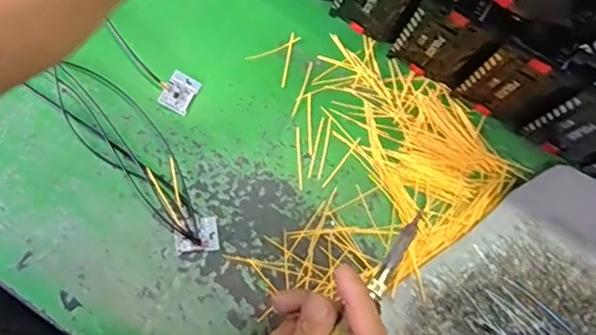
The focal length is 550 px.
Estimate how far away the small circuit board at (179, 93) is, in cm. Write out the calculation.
Edge pixels: (188, 75), (169, 110)
Actual size ≈ 3.2 cm
Apparent size = √((188 - 169)² + (110 - 75)²) = 40 px
Distance from the camera = focal length · actual size / apparent size = 550 · 3.2 / 40 = 44.0 cm
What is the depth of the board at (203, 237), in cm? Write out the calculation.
Edge pixels: (173, 238), (218, 232)
Actual size ≈ 3.4 cm
Apparent size = √((218 - 173)² + (238 - 232)²) = 45 px
Distance from the camera = focal length · actual size / apparent size = 550 · 3.4 / 45 = 41.6 cm
